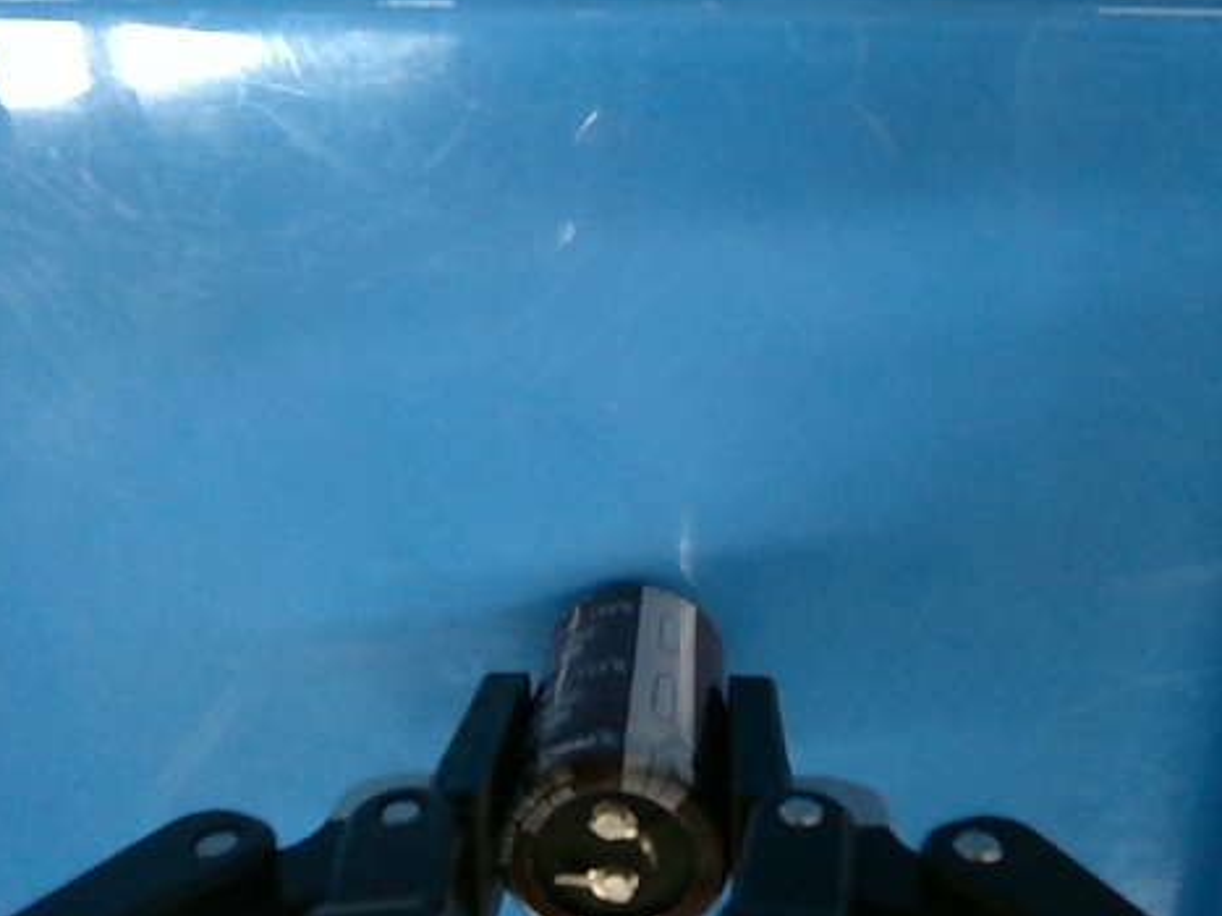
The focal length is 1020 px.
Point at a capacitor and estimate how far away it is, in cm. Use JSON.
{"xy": [613, 783], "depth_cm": 12.3}
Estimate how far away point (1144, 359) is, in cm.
15.8
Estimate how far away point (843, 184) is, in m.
0.150
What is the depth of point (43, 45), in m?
0.143
